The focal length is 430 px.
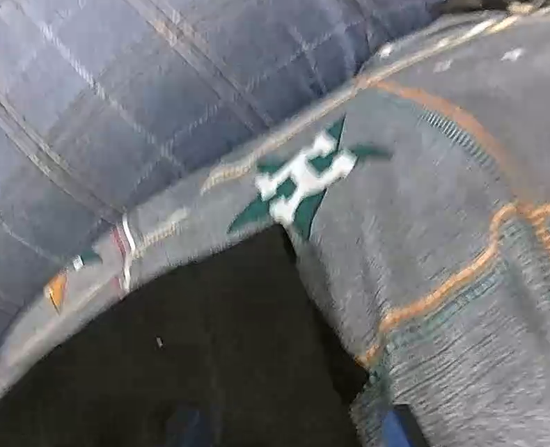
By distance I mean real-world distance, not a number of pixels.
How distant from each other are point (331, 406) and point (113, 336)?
11.9cm

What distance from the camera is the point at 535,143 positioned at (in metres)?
0.182

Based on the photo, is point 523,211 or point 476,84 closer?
point 523,211

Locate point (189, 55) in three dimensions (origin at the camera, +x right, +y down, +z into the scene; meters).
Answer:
(-0.073, -0.147, 0.344)

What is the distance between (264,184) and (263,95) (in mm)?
133

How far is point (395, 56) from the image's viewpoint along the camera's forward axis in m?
0.348

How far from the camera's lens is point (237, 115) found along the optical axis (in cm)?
37.8

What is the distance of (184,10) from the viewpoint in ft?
1.092

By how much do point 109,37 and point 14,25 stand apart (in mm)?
98

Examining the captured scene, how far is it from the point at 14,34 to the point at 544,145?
41.2 centimetres

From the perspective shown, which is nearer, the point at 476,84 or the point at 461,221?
the point at 461,221

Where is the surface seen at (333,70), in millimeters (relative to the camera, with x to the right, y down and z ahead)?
(53, -146, 386)

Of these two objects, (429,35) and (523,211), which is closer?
(523,211)

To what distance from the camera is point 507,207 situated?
0.164 meters

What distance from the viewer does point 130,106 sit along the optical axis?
349mm

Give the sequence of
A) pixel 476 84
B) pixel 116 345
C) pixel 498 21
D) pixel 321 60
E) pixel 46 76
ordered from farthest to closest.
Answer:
pixel 321 60
pixel 46 76
pixel 498 21
pixel 476 84
pixel 116 345

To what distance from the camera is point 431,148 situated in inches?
8.45

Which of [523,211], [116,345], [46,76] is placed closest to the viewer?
[523,211]

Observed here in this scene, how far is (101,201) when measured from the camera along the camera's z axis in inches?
14.86

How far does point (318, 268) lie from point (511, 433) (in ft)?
0.377

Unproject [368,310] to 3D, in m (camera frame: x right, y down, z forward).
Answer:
(0.038, 0.035, 0.169)

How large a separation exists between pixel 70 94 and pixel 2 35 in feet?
0.327

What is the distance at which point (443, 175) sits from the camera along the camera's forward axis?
0.196 meters
